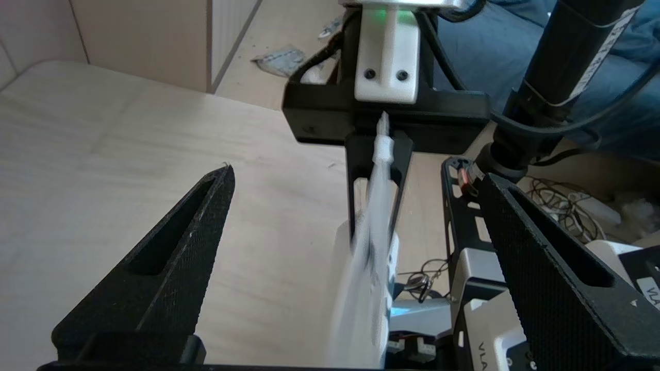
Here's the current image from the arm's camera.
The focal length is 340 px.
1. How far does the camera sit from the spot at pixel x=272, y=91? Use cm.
162.5
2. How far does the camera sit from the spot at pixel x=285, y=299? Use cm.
26.6
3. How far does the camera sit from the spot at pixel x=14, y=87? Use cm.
31.1
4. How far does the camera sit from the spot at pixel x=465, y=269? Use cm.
51.8
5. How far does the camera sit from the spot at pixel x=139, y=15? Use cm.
32.3
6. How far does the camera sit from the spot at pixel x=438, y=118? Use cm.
14.9
